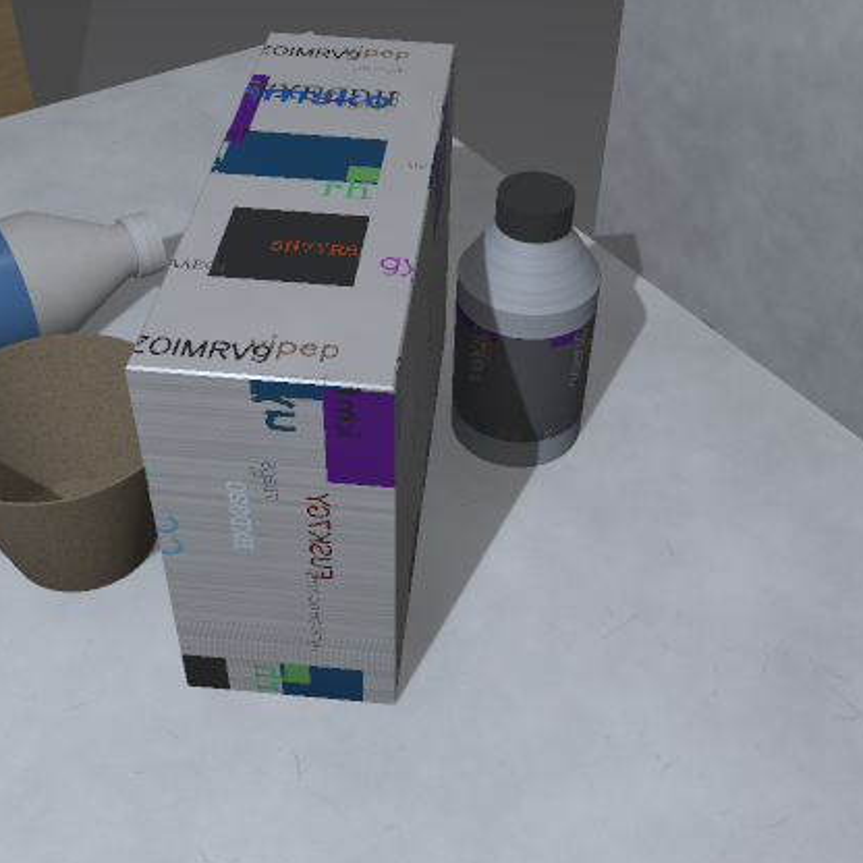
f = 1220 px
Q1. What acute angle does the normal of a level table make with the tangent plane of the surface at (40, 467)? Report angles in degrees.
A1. 15

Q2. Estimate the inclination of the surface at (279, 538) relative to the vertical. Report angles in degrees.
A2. 0

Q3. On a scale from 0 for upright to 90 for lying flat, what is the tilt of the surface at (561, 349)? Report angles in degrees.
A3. 0

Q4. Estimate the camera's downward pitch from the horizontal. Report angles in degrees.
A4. 44

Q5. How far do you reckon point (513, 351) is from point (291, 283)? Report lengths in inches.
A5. 5

